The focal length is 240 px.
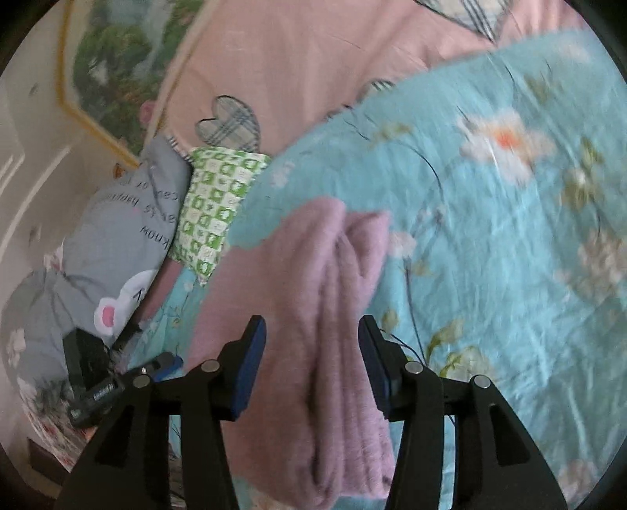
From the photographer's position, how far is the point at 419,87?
9.85 inches

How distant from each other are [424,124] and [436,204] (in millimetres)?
117

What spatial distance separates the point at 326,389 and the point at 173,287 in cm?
59.0

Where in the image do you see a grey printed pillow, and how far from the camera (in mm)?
(118, 235), 475 mm

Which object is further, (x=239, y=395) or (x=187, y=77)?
(x=187, y=77)

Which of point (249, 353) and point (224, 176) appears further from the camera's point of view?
point (224, 176)

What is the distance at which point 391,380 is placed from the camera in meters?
0.072

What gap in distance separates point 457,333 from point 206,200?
1.902 ft

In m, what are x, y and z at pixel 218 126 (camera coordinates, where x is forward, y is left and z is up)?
(0.478, 0.219, 0.316)

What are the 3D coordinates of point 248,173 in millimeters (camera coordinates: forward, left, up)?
(528, 149, 203)

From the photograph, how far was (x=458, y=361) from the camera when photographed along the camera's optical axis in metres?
0.121

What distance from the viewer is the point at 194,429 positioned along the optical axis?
48 millimetres

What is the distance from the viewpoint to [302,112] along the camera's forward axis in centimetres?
40.6

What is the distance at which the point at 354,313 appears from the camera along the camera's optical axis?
0.521 ft

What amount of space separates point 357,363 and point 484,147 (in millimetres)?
226

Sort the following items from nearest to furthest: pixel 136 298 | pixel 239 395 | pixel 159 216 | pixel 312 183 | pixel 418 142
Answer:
pixel 239 395, pixel 418 142, pixel 312 183, pixel 136 298, pixel 159 216

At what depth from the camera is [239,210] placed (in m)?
0.526

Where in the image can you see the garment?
(314,283)

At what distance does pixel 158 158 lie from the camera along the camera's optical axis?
1.847 ft
